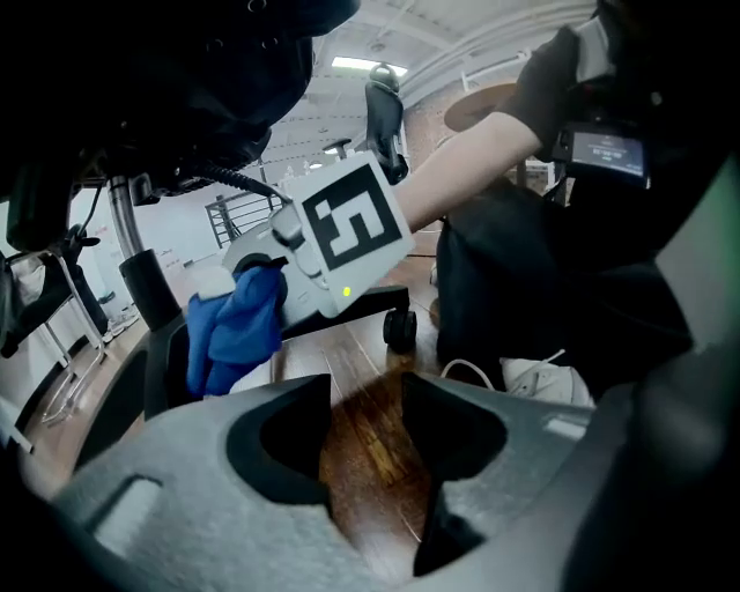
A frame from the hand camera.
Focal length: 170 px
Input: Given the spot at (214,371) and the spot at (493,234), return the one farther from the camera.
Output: The spot at (493,234)
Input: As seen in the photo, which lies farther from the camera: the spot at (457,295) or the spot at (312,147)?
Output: The spot at (312,147)
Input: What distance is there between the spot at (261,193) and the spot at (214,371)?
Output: About 18.2 centimetres
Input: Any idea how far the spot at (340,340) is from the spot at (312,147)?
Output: About 405.8 centimetres
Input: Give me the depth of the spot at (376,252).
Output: About 10.2 centimetres
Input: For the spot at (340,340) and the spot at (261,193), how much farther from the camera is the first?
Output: About 15.6 centimetres
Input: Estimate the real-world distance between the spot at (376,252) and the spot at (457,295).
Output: About 18.3 centimetres
